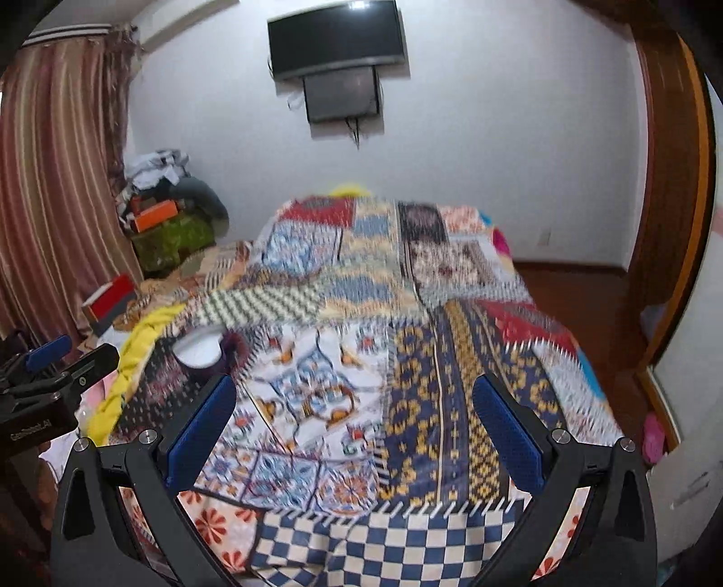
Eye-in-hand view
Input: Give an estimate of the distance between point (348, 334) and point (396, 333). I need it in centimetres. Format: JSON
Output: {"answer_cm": 6.6}
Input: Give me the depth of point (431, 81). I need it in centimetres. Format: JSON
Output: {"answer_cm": 111.8}
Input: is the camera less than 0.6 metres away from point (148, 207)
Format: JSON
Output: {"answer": false}
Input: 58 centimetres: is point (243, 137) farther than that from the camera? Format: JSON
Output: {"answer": true}
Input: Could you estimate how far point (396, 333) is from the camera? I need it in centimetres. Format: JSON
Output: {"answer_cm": 37.9}
